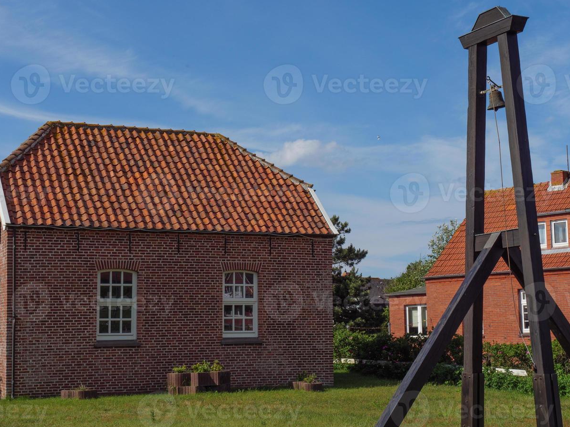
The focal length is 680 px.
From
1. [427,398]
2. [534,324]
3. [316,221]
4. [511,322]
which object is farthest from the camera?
[511,322]

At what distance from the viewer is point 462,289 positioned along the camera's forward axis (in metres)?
7.85

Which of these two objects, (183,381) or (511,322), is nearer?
(183,381)

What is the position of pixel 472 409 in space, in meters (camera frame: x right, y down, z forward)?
(2.32, 2.43, 8.48)

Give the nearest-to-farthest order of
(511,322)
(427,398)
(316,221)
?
(427,398) → (316,221) → (511,322)

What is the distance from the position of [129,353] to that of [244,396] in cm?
306

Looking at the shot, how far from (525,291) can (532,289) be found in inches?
3.5

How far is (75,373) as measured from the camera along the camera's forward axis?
15548mm

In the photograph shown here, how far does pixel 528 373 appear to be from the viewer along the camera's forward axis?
17.8 metres

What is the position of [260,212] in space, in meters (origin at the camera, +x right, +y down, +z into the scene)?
(-0.63, -0.02, 17.79)

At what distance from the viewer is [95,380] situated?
15702 millimetres

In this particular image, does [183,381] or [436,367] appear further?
[436,367]

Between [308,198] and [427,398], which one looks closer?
[427,398]

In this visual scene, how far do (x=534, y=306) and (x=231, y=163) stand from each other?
12.6 m

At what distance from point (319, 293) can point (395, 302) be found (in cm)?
1590

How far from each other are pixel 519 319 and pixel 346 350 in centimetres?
630

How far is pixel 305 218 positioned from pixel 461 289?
33.9ft

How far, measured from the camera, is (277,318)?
56.8 feet

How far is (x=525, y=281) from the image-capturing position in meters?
7.98

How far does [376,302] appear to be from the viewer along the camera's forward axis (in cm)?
6498

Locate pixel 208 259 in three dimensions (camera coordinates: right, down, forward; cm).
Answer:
(-190, 114, 1696)

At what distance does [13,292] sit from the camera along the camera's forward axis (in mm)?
15096

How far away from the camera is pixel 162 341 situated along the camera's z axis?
16.3 metres
